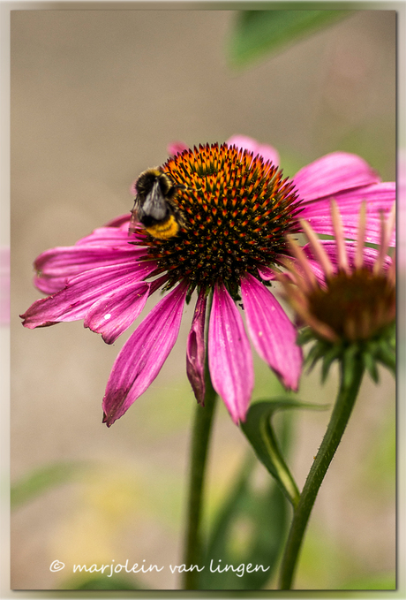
Operator: What's the z-distance of the second coneflower at (205, 266) from the camera?
A. 10.1 inches
B. 14.6 inches
C. 7.0 inches
D. 4.8 inches
Robot: C.
Operator: What's the z-distance of pixel (113, 313) from the camera?
A. 16.1 inches
B. 4.6 inches
C. 7.0 inches
D. 10.6 inches
Robot: C.
Operator: What's the z-distance of the drooping pink petal at (144, 355) from the camera?
A. 6.7 inches
B. 3.5 inches
Robot: A.
